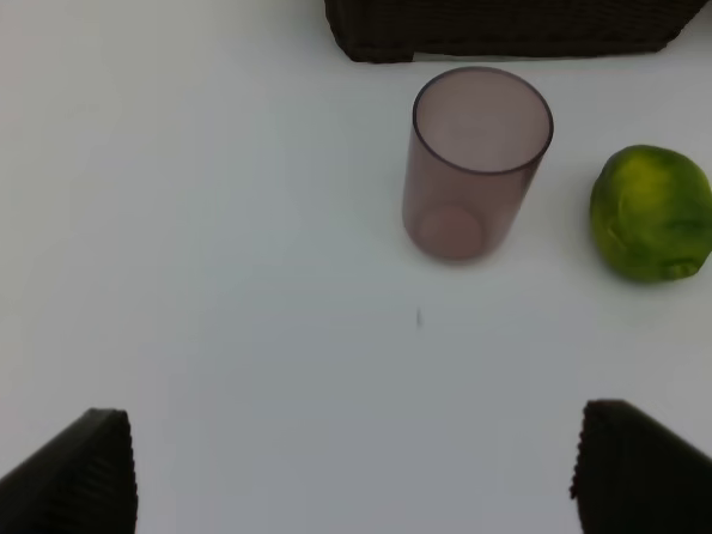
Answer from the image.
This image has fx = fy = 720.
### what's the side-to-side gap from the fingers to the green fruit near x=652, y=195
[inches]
6.5 inches to the right

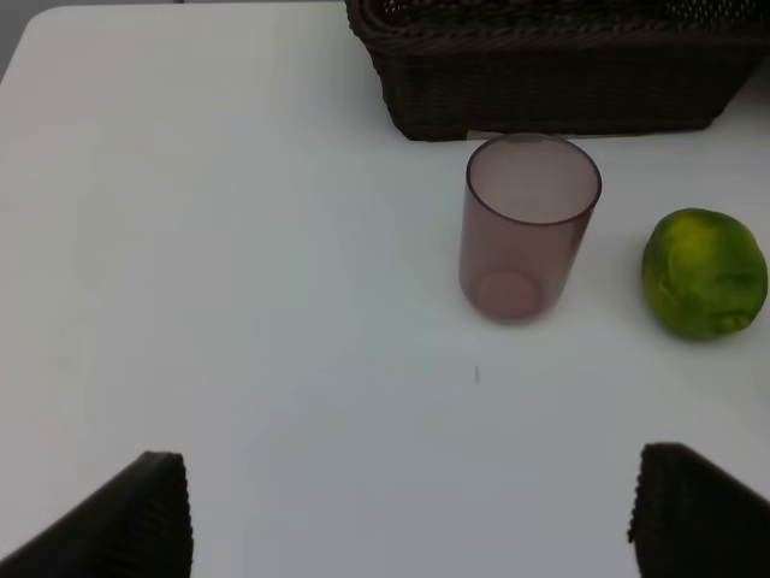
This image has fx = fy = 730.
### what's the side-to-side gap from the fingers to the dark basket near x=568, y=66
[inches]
4.4 inches to the right

